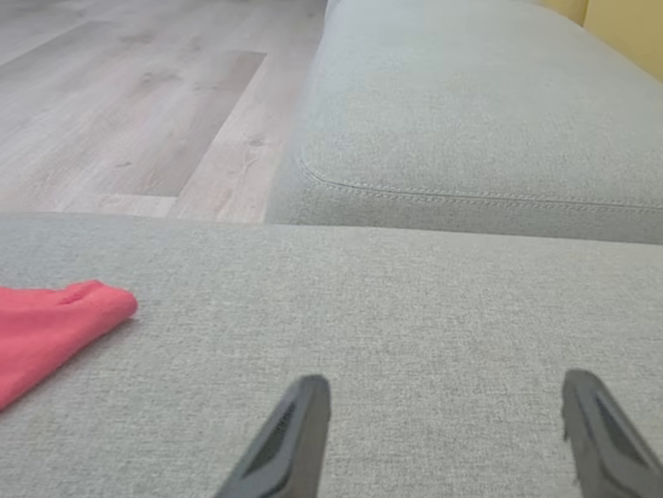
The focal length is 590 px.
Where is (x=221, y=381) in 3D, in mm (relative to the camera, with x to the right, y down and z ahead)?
(-44, 54, 247)

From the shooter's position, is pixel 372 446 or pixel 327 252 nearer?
pixel 372 446

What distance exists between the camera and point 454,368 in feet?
0.82

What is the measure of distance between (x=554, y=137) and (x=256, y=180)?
0.86 meters

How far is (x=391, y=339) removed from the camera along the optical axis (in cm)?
26.9

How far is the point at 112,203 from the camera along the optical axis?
1.26 m

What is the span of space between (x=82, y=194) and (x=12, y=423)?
3.706 ft

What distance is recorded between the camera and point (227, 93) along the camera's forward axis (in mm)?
1911

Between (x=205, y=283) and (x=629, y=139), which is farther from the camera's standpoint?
(x=629, y=139)

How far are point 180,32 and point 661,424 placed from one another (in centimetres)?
262.0

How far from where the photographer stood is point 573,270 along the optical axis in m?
0.34

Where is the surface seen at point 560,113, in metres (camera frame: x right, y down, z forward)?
(0.248, -0.149, 0.634)

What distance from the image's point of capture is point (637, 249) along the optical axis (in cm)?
37.7

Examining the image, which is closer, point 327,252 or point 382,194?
point 327,252

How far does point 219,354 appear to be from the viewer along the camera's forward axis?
0.26m

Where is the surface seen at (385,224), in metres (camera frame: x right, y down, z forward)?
(0.049, -0.022, 0.534)

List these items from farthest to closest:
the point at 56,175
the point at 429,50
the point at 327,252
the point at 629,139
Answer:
1. the point at 56,175
2. the point at 429,50
3. the point at 629,139
4. the point at 327,252

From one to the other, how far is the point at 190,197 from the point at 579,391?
4.078ft

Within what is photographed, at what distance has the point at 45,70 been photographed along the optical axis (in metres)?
2.03

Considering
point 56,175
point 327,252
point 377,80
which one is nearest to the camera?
point 327,252

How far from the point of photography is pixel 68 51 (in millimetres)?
2218

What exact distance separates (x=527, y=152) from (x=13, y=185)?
110.1 cm

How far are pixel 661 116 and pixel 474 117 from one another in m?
0.24
